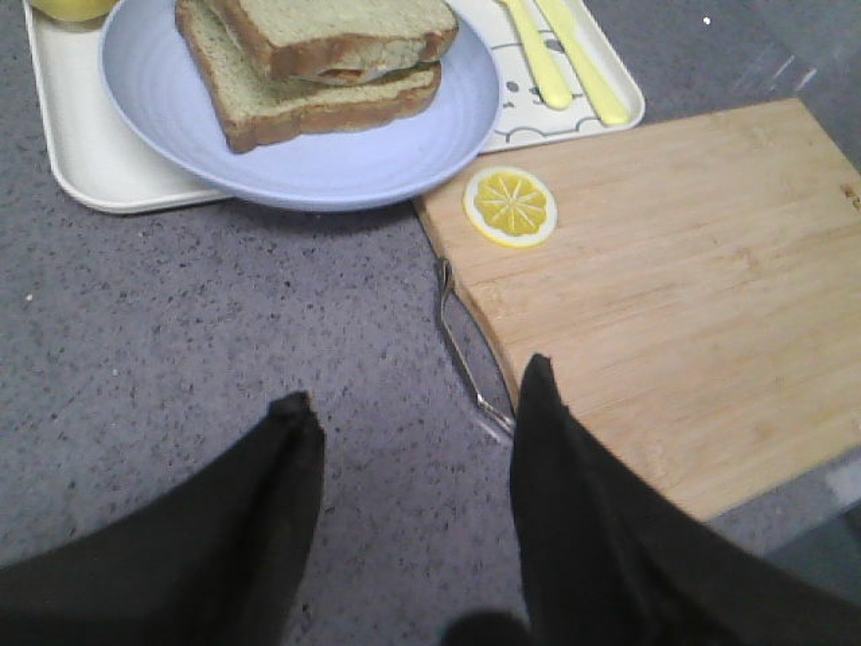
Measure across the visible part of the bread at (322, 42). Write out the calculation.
Physical span ≈ 12.5 cm
Opposite edges: (236, 42), (451, 42)
Apparent span = 451 − 236 = 215 px
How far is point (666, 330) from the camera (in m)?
0.372
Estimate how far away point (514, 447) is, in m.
0.128
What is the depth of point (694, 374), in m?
0.362
